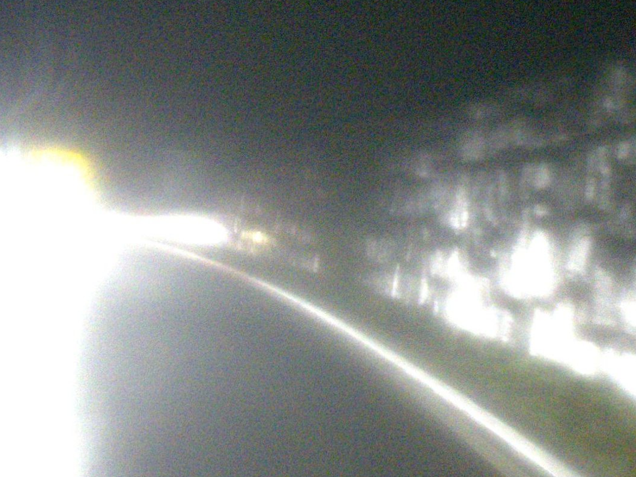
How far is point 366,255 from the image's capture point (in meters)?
33.4

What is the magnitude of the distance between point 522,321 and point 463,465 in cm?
744

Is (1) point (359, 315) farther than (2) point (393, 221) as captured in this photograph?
No

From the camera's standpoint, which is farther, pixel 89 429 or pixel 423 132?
pixel 423 132

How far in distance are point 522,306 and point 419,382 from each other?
2.28 metres

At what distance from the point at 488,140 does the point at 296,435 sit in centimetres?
1051

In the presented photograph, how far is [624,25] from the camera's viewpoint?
33.6 metres

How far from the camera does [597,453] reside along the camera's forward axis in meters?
11.6

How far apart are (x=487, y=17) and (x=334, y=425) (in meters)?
31.7

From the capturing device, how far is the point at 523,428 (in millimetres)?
13199

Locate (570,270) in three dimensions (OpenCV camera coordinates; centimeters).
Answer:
(211, 26, 1726)

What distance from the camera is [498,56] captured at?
141 ft

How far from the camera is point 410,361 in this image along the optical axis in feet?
62.4

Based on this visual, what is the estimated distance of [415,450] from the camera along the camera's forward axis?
1274cm

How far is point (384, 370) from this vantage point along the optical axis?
60.8 feet

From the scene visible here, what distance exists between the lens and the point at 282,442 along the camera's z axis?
12649mm

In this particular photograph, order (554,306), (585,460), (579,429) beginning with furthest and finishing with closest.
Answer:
1. (554,306)
2. (579,429)
3. (585,460)

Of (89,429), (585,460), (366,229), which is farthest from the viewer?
(366,229)

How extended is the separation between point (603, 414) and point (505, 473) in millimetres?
1921

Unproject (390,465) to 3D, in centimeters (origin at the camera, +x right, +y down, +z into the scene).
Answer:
(42, 131, 1194)

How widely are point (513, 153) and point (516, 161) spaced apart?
0.85 metres

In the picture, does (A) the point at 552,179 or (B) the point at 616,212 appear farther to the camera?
(A) the point at 552,179

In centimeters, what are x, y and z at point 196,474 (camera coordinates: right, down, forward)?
(-68, 131, 1151)
